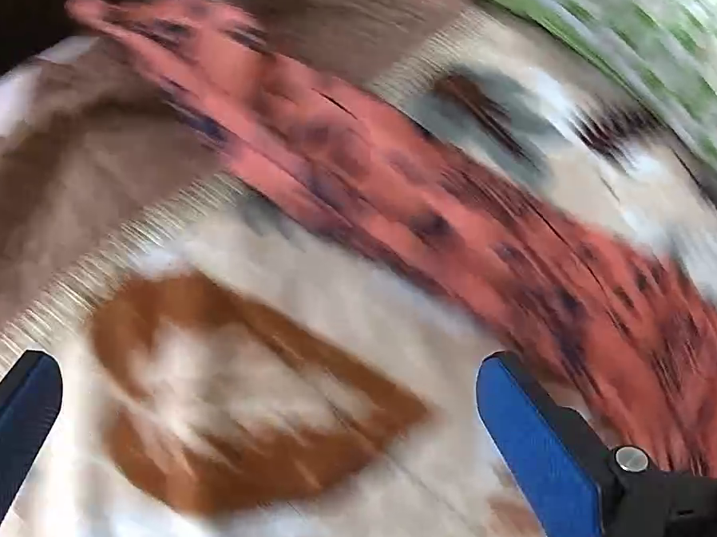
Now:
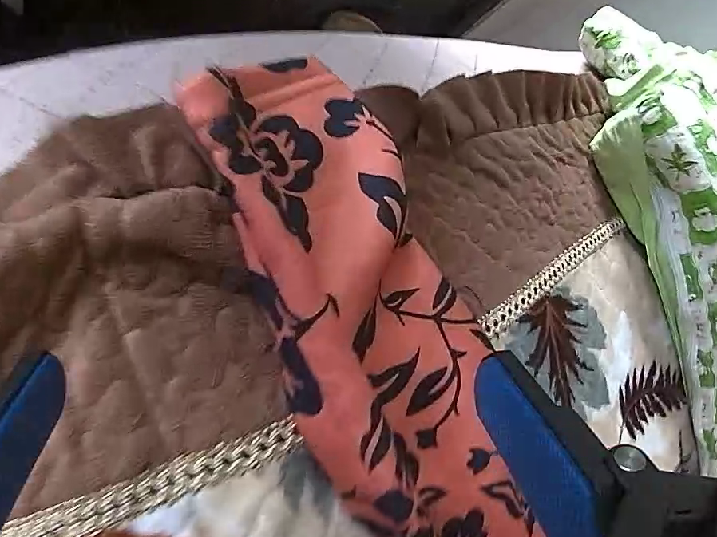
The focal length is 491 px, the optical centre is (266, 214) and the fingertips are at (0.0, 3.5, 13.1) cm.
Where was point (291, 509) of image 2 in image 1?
[256, 233]
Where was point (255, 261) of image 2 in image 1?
[161, 82]
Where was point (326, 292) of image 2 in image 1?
[213, 85]
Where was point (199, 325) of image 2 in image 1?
[144, 135]
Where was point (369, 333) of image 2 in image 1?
[261, 105]
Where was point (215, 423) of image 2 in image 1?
[172, 184]
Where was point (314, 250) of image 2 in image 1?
[198, 68]
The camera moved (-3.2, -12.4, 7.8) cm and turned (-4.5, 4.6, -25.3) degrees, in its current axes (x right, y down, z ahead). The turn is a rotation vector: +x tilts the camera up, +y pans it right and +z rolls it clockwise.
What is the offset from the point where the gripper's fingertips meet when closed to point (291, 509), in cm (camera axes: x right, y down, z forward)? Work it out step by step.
Match in image 1: (256, 233)
Lens distortion: too large to triangulate
Estimated depth ≈ 15.5 cm
Right of the camera ≈ 0.9 cm
Down from the camera ≈ 10.7 cm
From the fingertips = (right, down, depth) - fingertips = (0.9, 10.7, 15.5) - (0.0, 3.5, 13.1) = (0.9, 7.2, 2.4) cm
If I closed now, would that point be between the fingertips? no
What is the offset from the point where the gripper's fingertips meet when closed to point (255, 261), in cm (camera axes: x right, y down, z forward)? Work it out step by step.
Match in image 1: (161, 82)
Lens distortion: small
With the camera's turn undone = (161, 82) rotated by (4.5, -4.6, 25.3) degrees = (195, -4)
Parallax in y = -4 - 261 = -265 px
Pixels from centre = -4 - 214 = -218 px
Depth = (focal length × move down - pixels from centre × move ahead) / parallax = (491 × (-12.4) - (-218) × 7.8) / (-265) = (-6088.4 - (-1700.4)) / (-265) = -4388 / (-265) = 16.6 cm
Right of the camera = (x - centre x) × depth / focal length = (255 - 266) × 16.6 / 491 = -0.4 cm
Down from the camera = (y - centre y) × depth / focal length = (261 - 214) × 16.6 / 491 = 1.6 cm
From the fingertips = (right, down, depth) - fingertips = (-0.4, 1.6, 16.6) - (0.0, 3.5, 13.1) = (-0.4, -1.9, 3.5) cm
If I closed now, would that point be between the fingertips? no
